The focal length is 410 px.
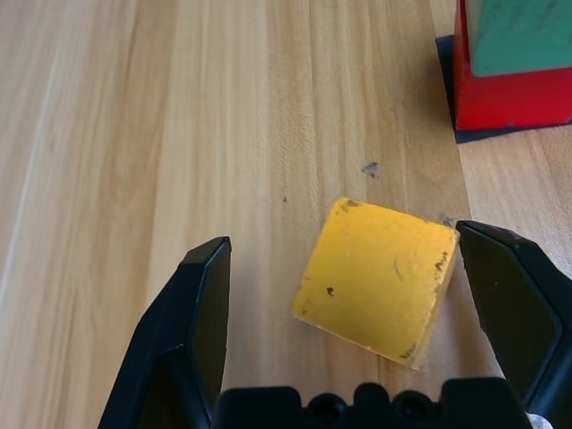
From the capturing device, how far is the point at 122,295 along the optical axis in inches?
7.31

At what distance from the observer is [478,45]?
4.49 inches

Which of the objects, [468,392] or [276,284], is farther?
[276,284]

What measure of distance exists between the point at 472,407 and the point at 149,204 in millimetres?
174

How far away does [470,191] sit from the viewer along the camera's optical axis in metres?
0.154

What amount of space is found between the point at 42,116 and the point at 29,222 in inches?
2.83

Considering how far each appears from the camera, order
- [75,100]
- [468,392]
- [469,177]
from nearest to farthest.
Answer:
[468,392] < [469,177] < [75,100]

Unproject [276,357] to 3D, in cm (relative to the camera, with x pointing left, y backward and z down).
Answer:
(0.4, -15.3, 5.5)

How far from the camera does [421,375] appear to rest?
0.443 feet

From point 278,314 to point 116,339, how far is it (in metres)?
0.076

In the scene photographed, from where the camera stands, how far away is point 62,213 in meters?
0.216

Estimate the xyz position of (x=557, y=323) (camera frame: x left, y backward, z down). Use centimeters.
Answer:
(-5.1, -7.4, 2.1)

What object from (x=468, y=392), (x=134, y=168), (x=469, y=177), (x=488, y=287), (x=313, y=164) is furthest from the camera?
(x=134, y=168)

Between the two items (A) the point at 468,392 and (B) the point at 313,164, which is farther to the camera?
(B) the point at 313,164

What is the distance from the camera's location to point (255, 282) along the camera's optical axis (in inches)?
6.62

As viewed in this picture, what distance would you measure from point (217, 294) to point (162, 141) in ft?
0.427

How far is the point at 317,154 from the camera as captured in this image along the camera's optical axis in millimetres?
182

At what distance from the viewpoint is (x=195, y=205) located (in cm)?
19.2

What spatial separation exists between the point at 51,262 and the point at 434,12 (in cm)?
22.4

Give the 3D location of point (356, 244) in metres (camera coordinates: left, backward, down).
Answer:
(-0.021, -0.121, 0.009)

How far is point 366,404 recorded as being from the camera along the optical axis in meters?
0.060

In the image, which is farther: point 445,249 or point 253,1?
point 253,1

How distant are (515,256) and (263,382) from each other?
101 millimetres
